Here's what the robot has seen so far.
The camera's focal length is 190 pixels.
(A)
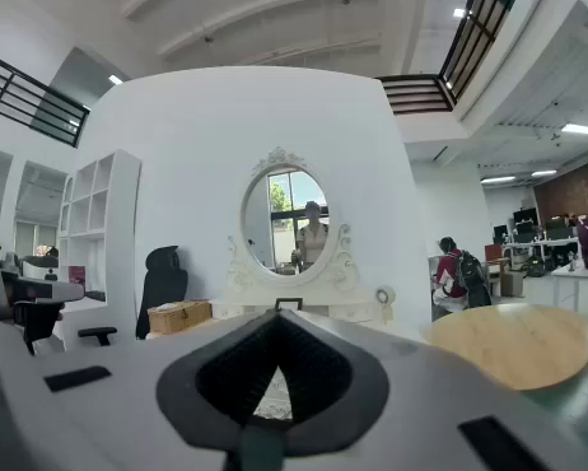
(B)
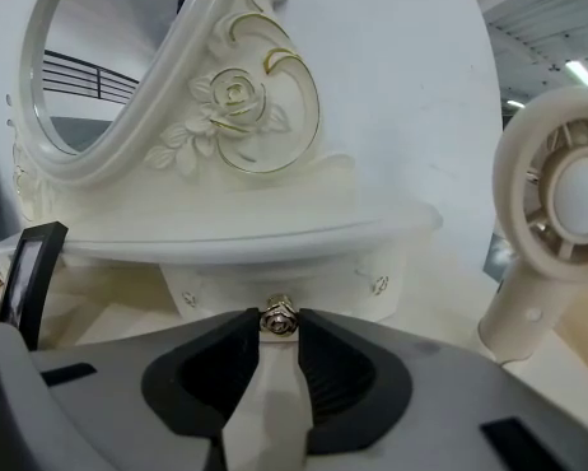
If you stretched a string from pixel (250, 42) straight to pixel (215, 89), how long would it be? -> about 2.6in
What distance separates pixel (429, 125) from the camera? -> about 8.3in
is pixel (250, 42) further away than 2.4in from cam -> yes
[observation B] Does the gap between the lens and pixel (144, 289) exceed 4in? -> yes
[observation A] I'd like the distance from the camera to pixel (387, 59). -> about 131.8in
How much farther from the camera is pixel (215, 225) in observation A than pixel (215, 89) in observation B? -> 35.5in
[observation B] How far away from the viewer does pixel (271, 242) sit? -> about 3.4in
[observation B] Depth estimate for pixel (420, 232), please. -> about 3.8in
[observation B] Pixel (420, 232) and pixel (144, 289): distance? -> about 10.4in
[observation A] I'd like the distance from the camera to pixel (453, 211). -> about 117.7in
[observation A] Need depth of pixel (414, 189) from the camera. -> about 34.9in
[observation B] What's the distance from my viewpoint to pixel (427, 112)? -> about 8.0in
